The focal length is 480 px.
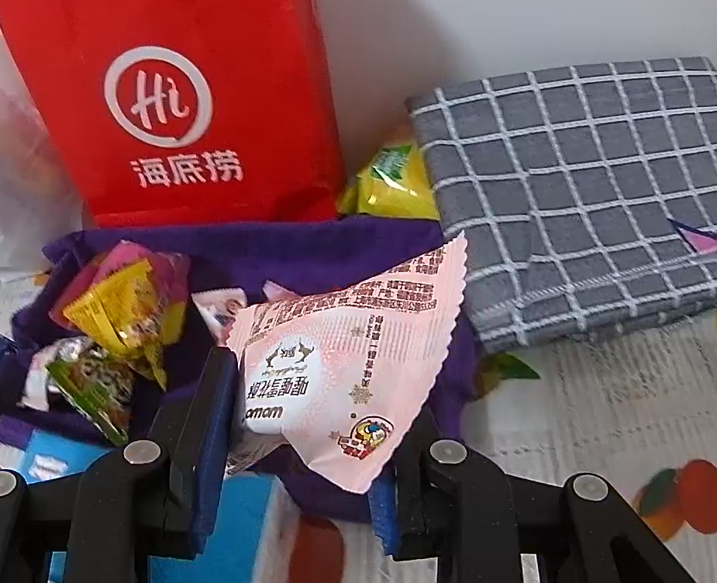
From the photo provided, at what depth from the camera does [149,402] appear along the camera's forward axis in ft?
0.995

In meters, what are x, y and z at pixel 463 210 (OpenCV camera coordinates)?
(0.077, -0.057, 0.336)

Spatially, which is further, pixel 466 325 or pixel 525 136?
pixel 525 136

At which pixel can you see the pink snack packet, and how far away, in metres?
(332, 372), 0.092 metres

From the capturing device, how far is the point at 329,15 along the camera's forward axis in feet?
1.179

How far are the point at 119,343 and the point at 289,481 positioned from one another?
0.130 meters

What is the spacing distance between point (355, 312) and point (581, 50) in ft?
1.383

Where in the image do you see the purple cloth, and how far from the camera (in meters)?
[255, 255], 0.384 meters

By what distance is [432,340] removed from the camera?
0.089 meters

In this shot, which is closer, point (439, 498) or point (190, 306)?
point (439, 498)

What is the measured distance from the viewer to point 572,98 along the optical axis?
364 millimetres

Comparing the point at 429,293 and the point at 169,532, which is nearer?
the point at 169,532

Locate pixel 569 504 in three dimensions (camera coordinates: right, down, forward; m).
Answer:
(0.036, 0.036, 0.070)

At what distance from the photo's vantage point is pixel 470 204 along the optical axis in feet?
1.108

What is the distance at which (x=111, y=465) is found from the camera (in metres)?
0.072

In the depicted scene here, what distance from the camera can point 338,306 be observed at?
0.102 metres

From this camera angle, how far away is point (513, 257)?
12.53 inches

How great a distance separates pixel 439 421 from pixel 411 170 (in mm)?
209

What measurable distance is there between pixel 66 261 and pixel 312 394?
379 millimetres
